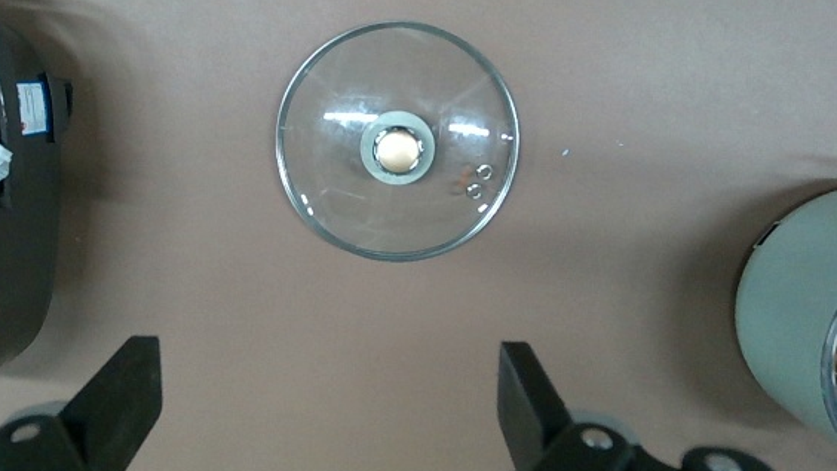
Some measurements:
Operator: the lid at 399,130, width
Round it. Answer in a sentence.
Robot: It's about 0.24 m across.
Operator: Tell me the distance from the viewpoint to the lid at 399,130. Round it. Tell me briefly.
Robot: Roughly 0.52 m.
